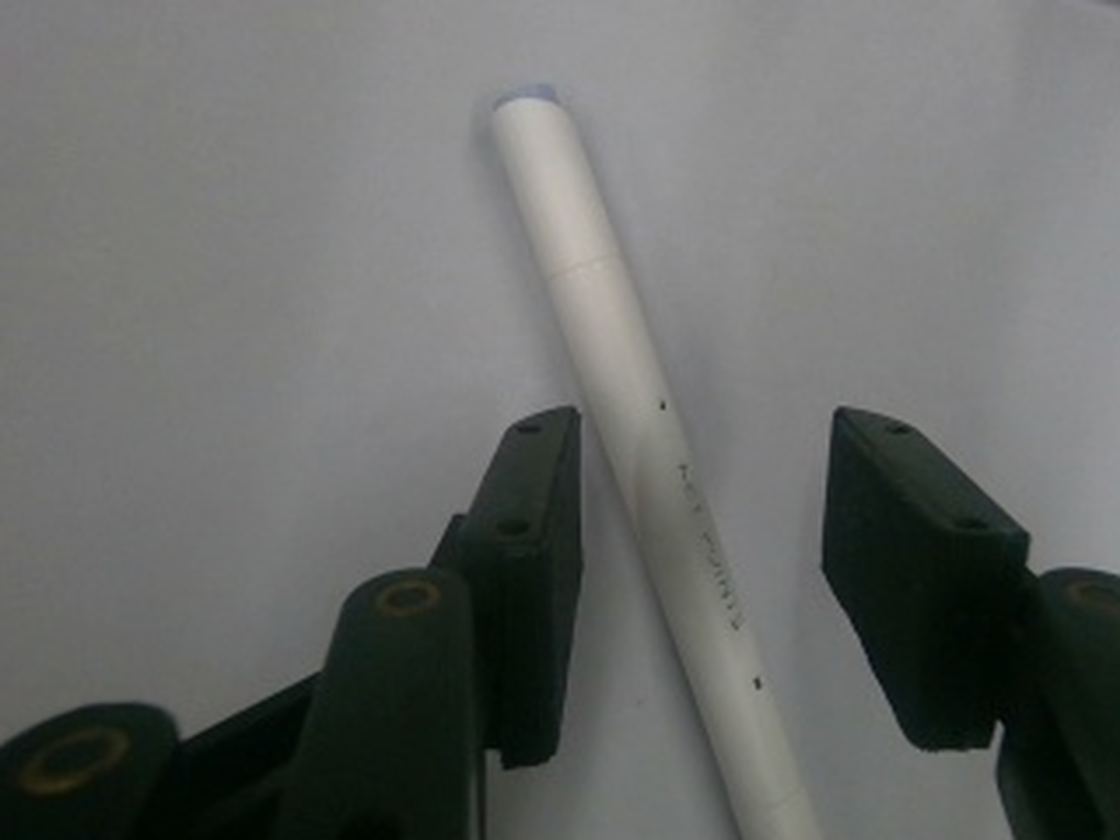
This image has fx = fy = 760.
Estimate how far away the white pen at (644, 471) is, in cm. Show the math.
Real size ≈ 1.2 cm
Opposite edges: (617, 481), (689, 456)
Apparent size = √((689 − 617)² + (481 − 456)²) = 76 px
Depth = focal length × real size / apparent size = 760 × 1.2 / 76 = 12.0 cm
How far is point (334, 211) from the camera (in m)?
0.12
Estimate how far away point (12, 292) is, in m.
0.12
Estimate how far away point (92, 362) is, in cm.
11.7
